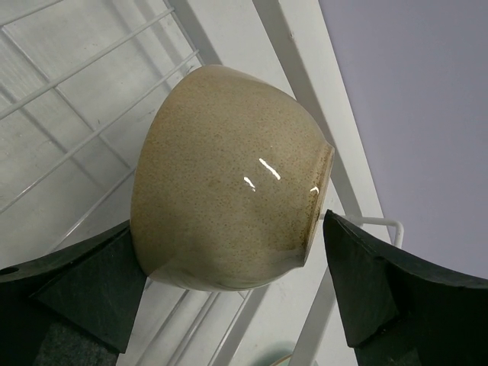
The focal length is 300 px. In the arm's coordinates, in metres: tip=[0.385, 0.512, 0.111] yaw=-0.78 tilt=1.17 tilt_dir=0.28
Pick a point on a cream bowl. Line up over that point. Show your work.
Cream bowl: pixel (229, 183)
Spot straight below the gripper: (143, 212)
Gap right in the picture ≈ -0.038 m (measured parallel to the ground, though from here the point appears right of the landing spot)
Gap up in the picture ≈ 0.016 m
Picture right, in the arm's axes = (cos(yaw), sin(yaw)) = (cos(-0.78), sin(-0.78)) = (0.711, -0.703)
Picture up, in the arm's axes = (-sin(yaw), cos(yaw)) = (0.703, 0.711)
Move = gap right × picture right + gap up × picture up = -0.038 × (0.711, -0.703) + 0.016 × (0.703, 0.711) = (-0.016, 0.038) m
Target = tip + move = (0.385, 0.512) + (-0.016, 0.038) = (0.369, 0.550) m
Distance to move = √((-0.016)² + 0.038²) = 0.041 m
Already lined up (within 0.02 m)? 0.041 ≥ 0.02, so no
